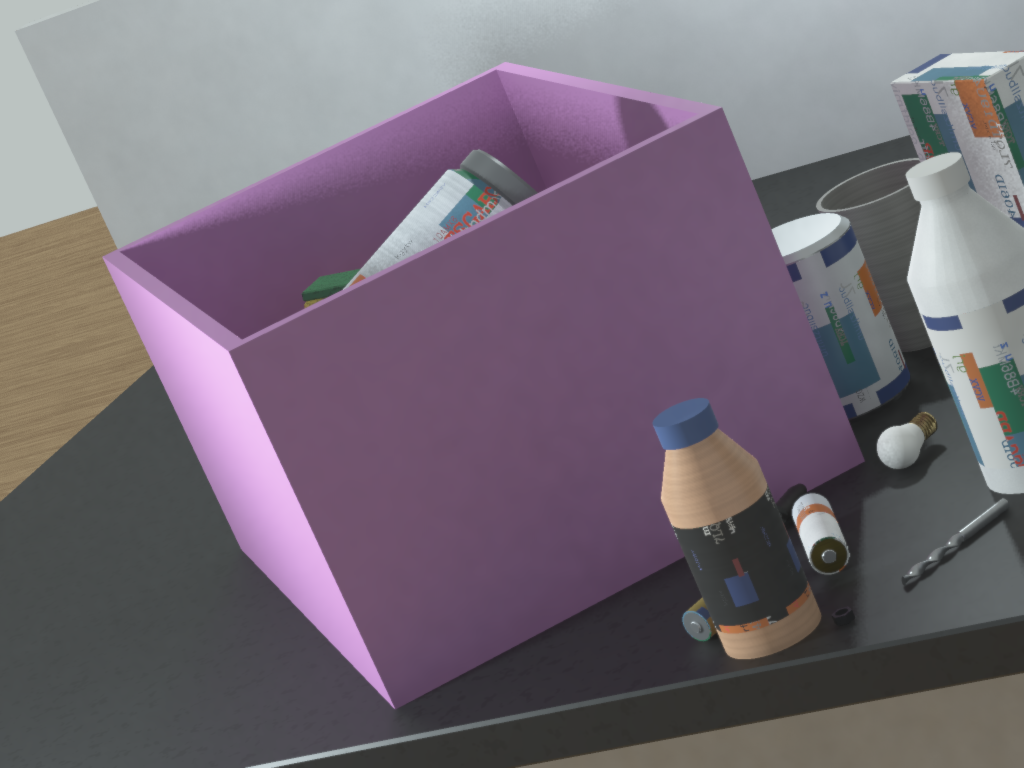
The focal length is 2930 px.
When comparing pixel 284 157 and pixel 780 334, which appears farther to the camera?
pixel 284 157

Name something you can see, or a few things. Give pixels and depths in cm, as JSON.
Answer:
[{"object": "battery", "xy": [820, 534], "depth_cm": 151.6}, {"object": "bottle", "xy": [732, 535], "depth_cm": 143.6}]

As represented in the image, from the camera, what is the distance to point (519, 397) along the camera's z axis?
1.58 m

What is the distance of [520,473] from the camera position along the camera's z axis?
5.210ft

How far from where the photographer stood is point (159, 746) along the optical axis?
1.68 meters

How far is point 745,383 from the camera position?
5.310 feet

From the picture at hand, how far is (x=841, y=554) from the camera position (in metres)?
1.51

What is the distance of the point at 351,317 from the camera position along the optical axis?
1545mm

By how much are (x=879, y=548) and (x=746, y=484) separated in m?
0.12

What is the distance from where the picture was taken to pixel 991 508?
1.50 m

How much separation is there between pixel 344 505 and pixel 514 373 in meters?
0.12

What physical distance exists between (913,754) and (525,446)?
3.290 feet

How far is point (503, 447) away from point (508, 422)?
1.4 centimetres

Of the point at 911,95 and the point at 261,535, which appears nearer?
the point at 911,95

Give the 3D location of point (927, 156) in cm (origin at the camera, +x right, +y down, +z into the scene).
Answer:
(23.6, -12.9, 166.2)

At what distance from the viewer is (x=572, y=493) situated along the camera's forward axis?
5.245ft

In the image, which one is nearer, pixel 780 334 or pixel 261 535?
pixel 780 334

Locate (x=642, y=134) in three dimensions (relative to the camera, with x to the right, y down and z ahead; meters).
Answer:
(0.076, -0.146, 1.711)
